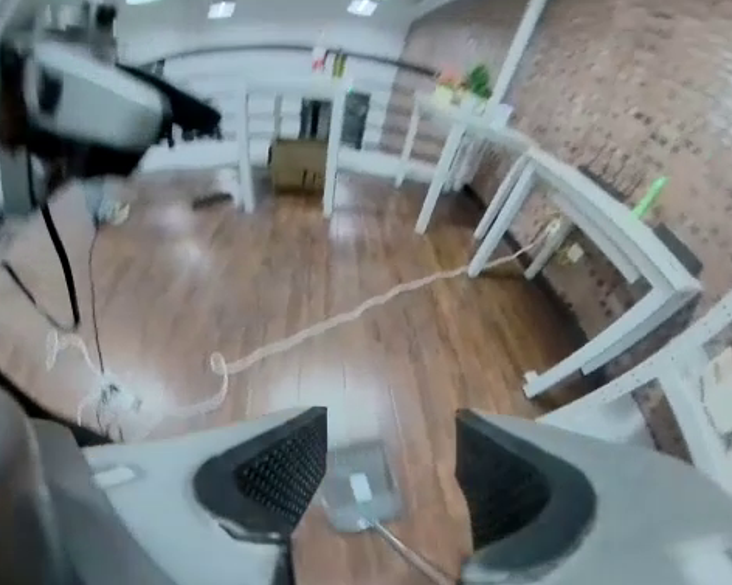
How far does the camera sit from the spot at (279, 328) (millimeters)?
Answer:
About 924 millimeters
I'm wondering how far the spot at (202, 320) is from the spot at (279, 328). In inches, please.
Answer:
About 13.3 inches
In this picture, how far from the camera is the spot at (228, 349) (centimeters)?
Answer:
About 82.9 centimeters
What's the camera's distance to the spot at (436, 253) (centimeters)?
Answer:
About 140.7 centimeters
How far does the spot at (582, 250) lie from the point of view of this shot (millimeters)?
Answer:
About 1035 millimeters
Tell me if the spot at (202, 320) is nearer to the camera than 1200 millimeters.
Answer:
Yep
